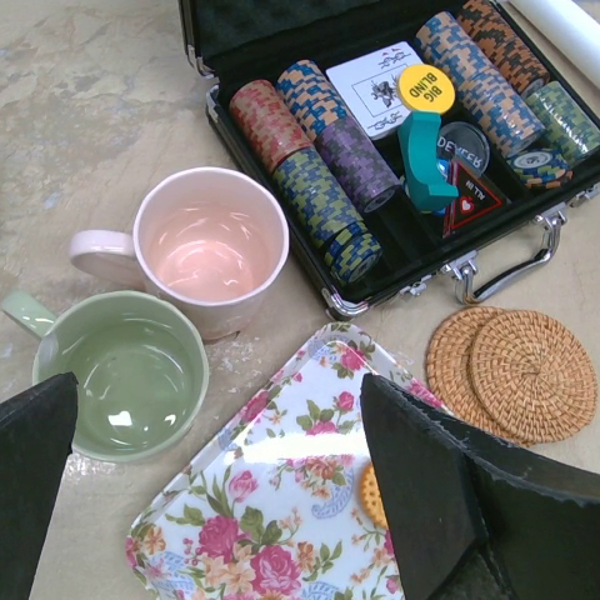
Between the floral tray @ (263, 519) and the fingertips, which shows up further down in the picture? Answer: The floral tray @ (263, 519).
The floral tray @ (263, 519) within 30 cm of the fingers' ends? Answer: Yes.
